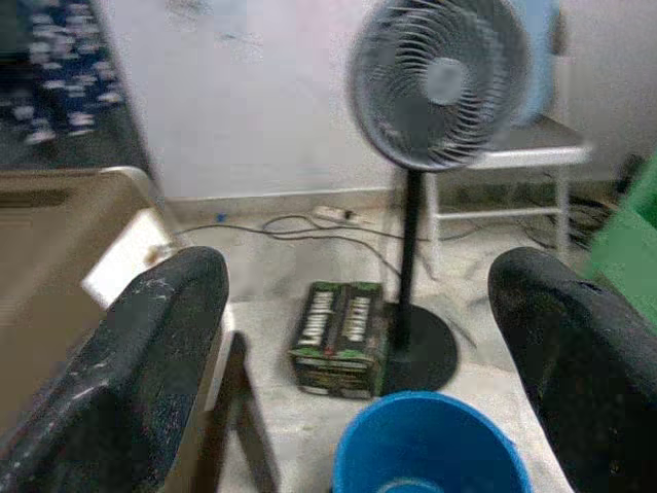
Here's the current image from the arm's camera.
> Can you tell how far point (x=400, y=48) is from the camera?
About 56.0 cm.
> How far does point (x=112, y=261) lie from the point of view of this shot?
About 29.8 cm.
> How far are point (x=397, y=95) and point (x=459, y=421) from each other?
About 51.1 cm.
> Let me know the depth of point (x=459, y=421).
About 66.5 cm.
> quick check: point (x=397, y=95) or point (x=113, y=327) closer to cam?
Point (x=113, y=327).
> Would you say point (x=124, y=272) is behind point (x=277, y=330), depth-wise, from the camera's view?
No.
